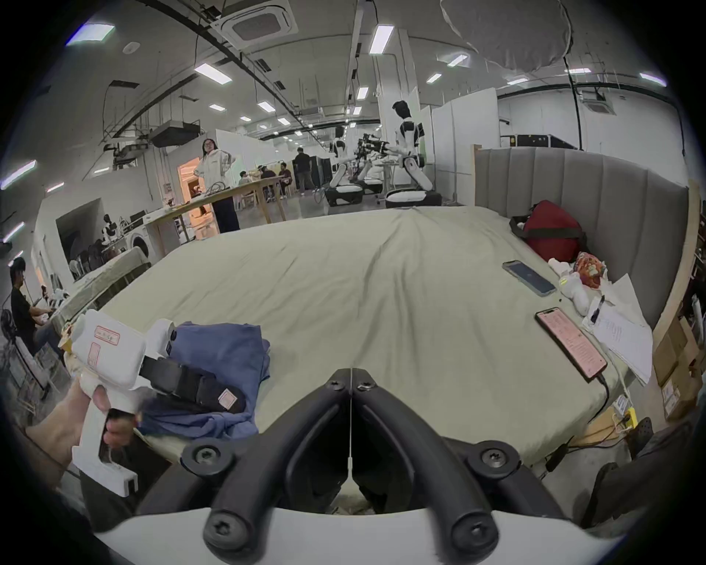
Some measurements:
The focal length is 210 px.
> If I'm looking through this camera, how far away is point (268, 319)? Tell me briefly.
36.5 cm, roughly.
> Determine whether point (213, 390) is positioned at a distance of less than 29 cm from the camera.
Yep.
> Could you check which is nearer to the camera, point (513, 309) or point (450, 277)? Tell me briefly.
Going with point (513, 309).
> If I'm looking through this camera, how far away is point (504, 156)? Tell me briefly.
Roughly 66.7 cm from the viewpoint.
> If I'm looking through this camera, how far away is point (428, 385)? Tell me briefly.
Approximately 22.6 cm.
